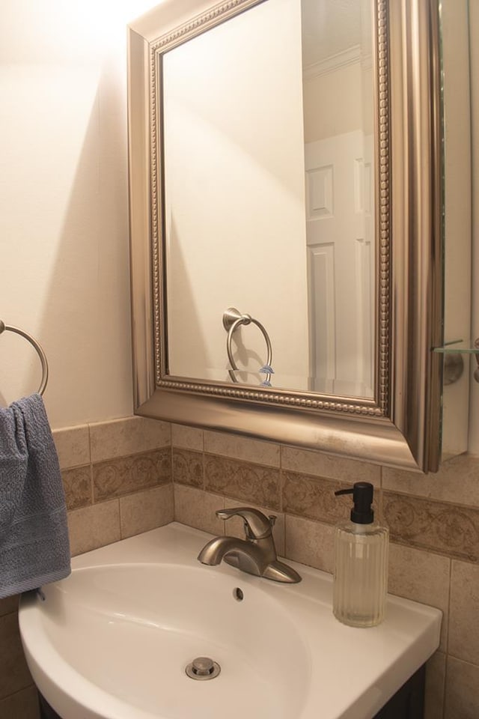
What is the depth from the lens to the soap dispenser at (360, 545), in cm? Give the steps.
Edges: (362, 481), (359, 627)
Physical size across the view ≈ 21.9 cm
Size in the image = √((362 − 359)² + (627 − 481)²) = 146 px
Focal length ≈ 570 px
Distance = focal length × physical size ÷ size in the image = 570 × 21.9 ÷ 146 = 85.5 cm
